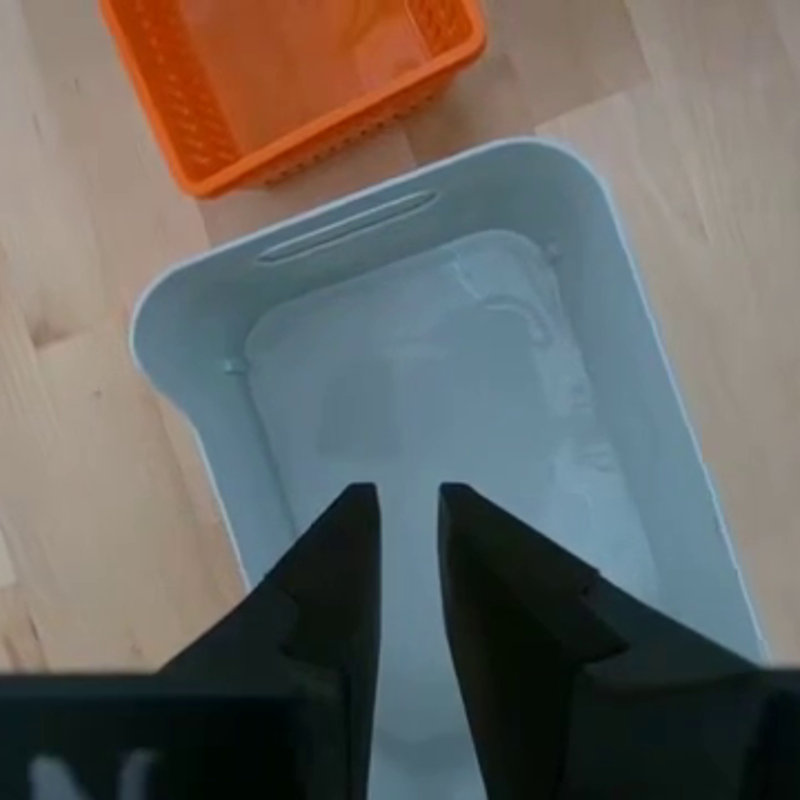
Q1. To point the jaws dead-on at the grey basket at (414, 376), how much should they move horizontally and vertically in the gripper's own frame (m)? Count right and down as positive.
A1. 0.014, 0.034

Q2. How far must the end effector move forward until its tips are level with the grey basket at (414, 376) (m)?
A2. 0.171

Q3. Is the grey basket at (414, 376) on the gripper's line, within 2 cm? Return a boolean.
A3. false

